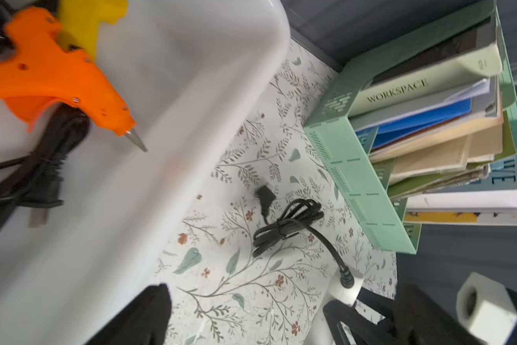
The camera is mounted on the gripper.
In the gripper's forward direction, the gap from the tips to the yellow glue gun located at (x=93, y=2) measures 8.3 in.
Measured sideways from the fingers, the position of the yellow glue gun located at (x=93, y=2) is 6.7 in to the left.
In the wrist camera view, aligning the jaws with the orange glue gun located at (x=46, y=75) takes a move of 6.9 in to the left and 1.8 in up.
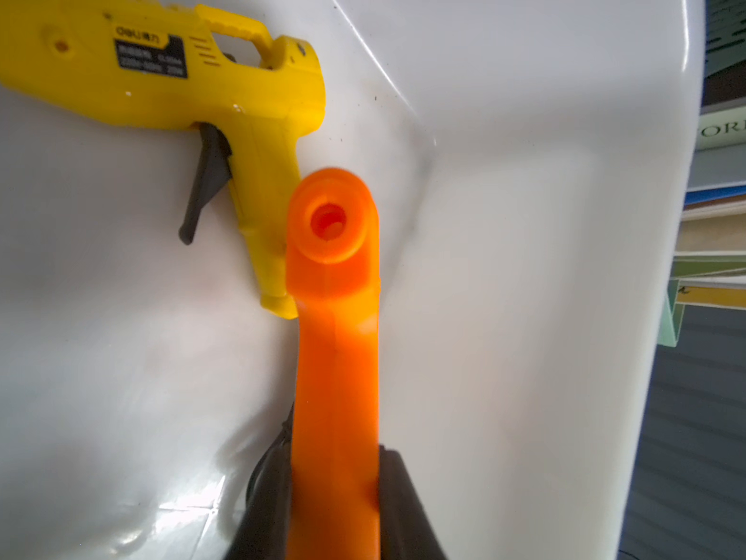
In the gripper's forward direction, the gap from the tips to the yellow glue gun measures 2.0 in.
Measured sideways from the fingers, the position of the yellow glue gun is 2.4 in to the left.
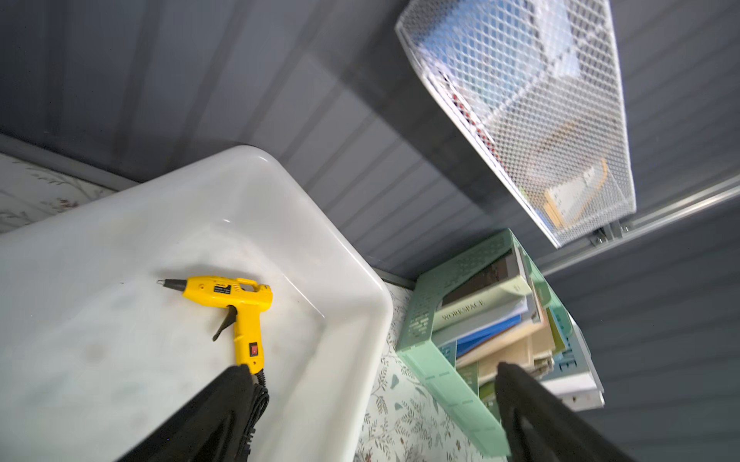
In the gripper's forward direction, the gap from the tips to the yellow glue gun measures 7.5 in.
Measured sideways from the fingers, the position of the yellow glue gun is 7.6 in to the left.
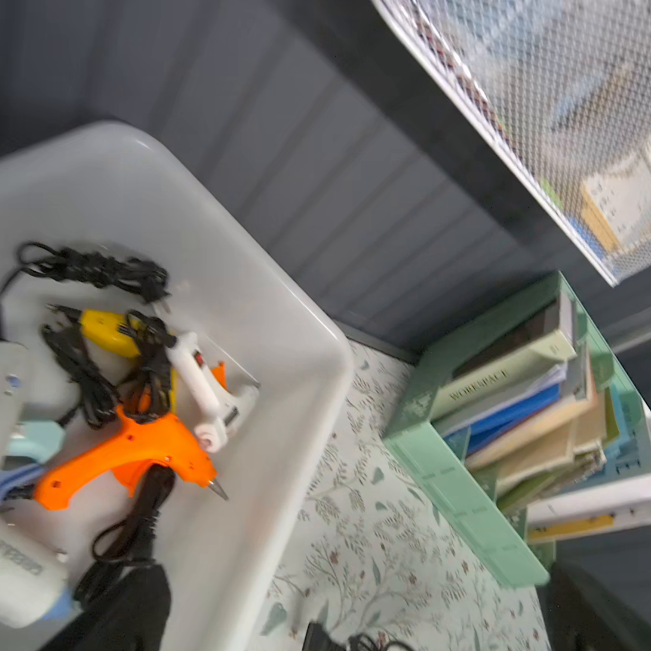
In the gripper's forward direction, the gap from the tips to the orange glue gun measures 8.6 in.
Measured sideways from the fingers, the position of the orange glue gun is 6.6 in to the left.
